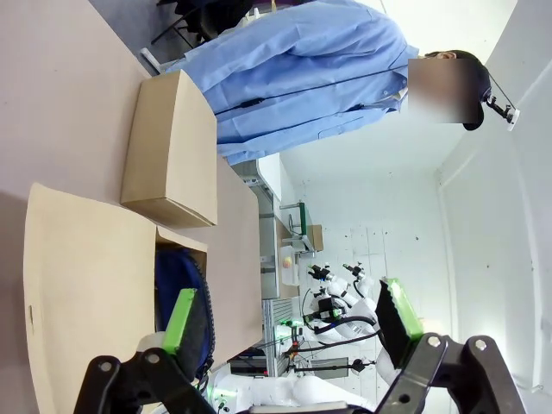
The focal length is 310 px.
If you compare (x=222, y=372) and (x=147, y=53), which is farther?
(x=147, y=53)

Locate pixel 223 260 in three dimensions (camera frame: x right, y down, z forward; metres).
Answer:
(-0.148, 0.140, 0.873)

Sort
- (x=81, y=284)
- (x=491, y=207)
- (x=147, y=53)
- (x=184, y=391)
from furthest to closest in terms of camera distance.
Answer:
(x=491, y=207)
(x=147, y=53)
(x=81, y=284)
(x=184, y=391)

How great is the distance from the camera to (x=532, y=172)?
74.45 inches

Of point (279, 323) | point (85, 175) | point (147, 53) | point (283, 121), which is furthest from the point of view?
point (279, 323)

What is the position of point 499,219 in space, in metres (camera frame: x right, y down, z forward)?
(2.091, 0.074, 2.400)

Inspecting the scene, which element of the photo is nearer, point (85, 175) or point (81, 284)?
point (81, 284)

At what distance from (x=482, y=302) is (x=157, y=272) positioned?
3222mm

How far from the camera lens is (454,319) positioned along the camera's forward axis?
10.193 feet

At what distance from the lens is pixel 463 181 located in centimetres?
308.8

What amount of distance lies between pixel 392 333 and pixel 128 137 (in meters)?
0.492

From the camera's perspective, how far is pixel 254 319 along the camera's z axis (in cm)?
109.5

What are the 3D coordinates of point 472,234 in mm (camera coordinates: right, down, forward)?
(2118, 244, 2915)

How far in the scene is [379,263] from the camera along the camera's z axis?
3595 mm

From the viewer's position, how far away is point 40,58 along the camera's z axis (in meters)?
0.273

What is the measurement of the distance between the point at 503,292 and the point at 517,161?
3.873 feet

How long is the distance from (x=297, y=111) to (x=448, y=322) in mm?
3386

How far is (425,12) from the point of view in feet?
6.242

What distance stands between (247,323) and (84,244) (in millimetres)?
836

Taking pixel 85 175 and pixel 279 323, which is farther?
pixel 279 323

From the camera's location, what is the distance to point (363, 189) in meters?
3.975

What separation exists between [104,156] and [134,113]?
116 mm

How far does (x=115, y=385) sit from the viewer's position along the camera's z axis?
8.1cm
